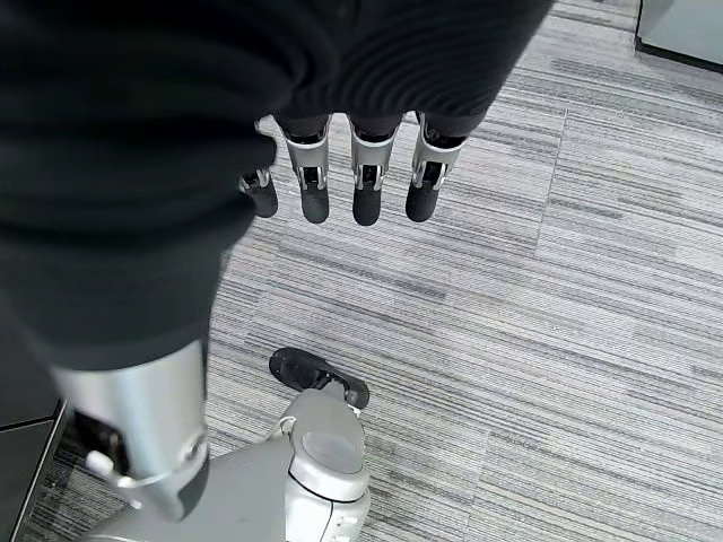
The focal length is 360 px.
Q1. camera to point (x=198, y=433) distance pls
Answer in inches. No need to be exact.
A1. 3 inches.

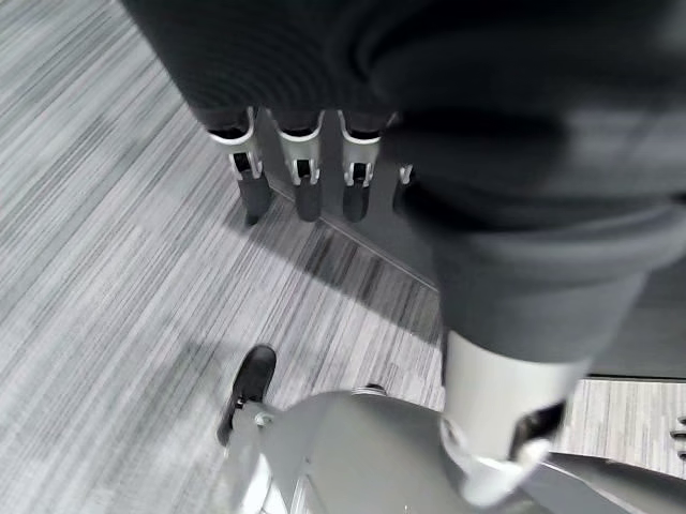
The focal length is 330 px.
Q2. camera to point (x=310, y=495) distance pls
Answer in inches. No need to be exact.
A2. 8 inches.

